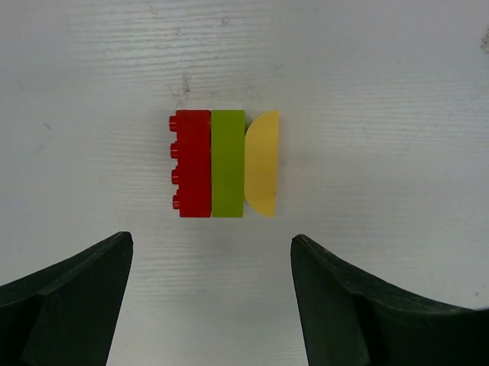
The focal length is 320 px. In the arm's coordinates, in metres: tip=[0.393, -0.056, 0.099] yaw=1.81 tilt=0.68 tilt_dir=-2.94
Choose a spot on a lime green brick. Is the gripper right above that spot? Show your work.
Lime green brick: at (228, 123)
Where the gripper would land: (209, 214)
Error right in the image ≈ 0.011 m
Error up in the image ≈ 0.054 m
Image right, in the arm's axes = (cos(yaw), sin(yaw)) = (cos(1.81), sin(1.81)) = (-0.237, 0.972)
Image up, in the arm's axes = (-sin(yaw), cos(yaw)) = (-0.972, -0.237)
Move = error right · image right + error up · image up = 0.011 · (-0.237, 0.972) + 0.054 · (-0.972, -0.237) = (-0.055, -0.002) m
New position = tip + move = (0.393, -0.056) + (-0.055, -0.002) = (0.338, -0.058) m
Distance to move = √((-0.055)² + (-0.002)²) = 0.055 m
Lined up (within 0.02 m)? 0.055 ≥ 0.02, so no
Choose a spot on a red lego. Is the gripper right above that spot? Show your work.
Red lego: at (192, 124)
Where the gripper would land: (209, 214)
Error right in the image ≈ -0.010 m
Error up in the image ≈ 0.053 m
Image right, in the arm's axes = (cos(yaw), sin(yaw)) = (cos(1.81), sin(1.81)) = (-0.237, 0.972)
Image up, in the arm's axes = (-sin(yaw), cos(yaw)) = (-0.972, -0.237)
Move = error right · image right + error up · image up = -0.010 · (-0.237, 0.972) + 0.053 · (-0.972, -0.237) = (-0.049, -0.022) m
New position = tip + move = (0.393, -0.056) + (-0.049, -0.022) = (0.344, -0.078) m
Distance to move = √((-0.049)² + (-0.022)²) = 0.054 m
Lined up (within 0.02 m)? 0.054 ≥ 0.02, so no
